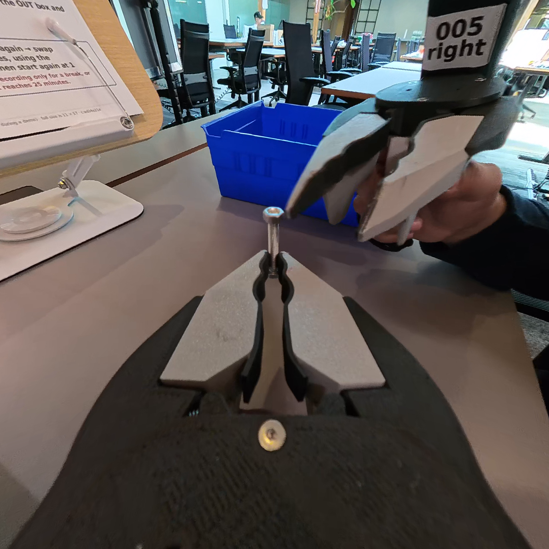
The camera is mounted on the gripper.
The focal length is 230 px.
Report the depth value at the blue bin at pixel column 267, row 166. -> 30.6 cm
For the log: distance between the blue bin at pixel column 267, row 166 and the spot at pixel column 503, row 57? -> 666.0 cm
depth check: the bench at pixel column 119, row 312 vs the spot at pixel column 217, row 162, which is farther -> the spot at pixel column 217, row 162
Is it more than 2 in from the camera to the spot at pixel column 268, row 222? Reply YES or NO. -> YES
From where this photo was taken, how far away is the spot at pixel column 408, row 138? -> 15.8 cm
